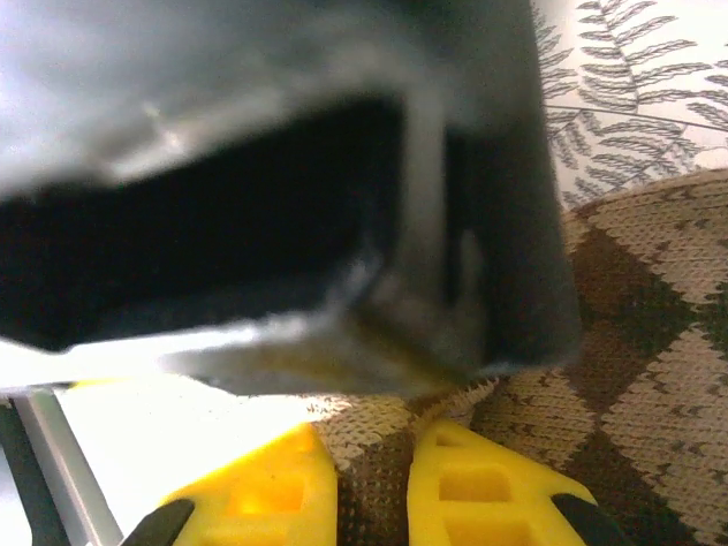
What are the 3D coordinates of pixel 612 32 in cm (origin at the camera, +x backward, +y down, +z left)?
(-12.1, -6.6, -6.8)

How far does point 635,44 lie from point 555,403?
9.7cm

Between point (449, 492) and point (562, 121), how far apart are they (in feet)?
0.324

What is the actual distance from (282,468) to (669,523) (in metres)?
0.063

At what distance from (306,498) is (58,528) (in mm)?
157

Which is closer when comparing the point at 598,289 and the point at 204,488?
the point at 204,488

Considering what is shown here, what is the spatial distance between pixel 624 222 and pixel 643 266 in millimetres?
15

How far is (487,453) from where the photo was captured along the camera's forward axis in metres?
0.075

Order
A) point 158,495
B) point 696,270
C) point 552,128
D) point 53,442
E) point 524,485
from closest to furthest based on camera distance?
1. point 524,485
2. point 696,270
3. point 552,128
4. point 158,495
5. point 53,442

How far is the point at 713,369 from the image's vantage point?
3.05 inches

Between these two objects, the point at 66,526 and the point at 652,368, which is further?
the point at 66,526

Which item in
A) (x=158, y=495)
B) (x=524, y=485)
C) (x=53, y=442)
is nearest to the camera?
(x=524, y=485)

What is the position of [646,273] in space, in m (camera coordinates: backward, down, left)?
(-0.092, 0.000, -0.058)

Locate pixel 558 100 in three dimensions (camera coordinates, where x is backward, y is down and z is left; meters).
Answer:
(-0.123, -0.047, -0.053)

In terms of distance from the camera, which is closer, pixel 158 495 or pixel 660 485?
pixel 660 485

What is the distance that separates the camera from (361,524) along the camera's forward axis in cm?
6.4

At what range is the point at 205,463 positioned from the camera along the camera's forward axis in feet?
0.465

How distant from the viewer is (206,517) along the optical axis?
0.194 feet

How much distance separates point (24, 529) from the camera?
16.4cm

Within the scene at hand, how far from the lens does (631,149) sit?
0.109 metres

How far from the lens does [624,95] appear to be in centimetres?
11.4

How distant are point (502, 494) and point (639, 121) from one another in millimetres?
97

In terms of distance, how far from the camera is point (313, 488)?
67mm
